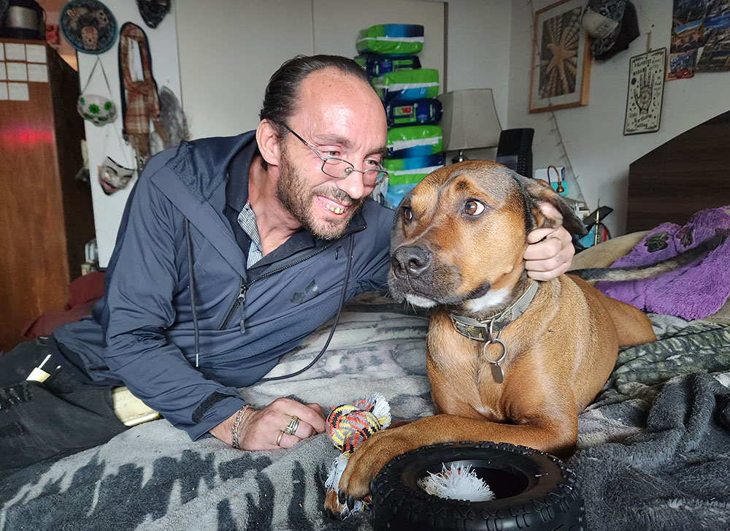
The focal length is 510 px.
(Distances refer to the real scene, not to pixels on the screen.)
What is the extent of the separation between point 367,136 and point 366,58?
13.8 ft

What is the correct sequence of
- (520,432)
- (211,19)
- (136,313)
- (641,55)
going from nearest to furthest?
(520,432) < (136,313) < (641,55) < (211,19)

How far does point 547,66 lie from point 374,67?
1807mm

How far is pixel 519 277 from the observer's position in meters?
1.58

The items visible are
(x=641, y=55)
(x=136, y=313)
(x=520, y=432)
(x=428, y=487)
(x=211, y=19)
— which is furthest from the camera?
(x=211, y=19)

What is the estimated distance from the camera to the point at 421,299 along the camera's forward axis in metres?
1.45

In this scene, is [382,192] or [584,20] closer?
[584,20]

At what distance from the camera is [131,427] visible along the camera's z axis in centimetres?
178

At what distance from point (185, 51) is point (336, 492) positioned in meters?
5.22

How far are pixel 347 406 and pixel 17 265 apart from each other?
4051 mm

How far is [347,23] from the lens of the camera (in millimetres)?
5809

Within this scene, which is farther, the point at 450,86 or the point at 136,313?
the point at 450,86

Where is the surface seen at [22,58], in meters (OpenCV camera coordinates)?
(-2.79, -1.69, 4.19)

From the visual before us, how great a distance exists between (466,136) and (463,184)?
4076 millimetres

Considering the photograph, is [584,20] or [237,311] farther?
[584,20]

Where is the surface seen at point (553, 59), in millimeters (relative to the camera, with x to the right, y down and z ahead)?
(1907, -2080, 5188)

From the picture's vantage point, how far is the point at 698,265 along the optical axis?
2.52 m

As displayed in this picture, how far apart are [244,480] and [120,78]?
493 centimetres

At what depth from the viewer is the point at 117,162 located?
519 centimetres

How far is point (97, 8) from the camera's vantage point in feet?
16.1

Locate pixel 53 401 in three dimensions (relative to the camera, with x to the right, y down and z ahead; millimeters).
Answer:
(-1045, 456, 1724)

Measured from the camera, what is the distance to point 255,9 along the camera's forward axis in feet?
17.9

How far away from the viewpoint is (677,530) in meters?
0.96
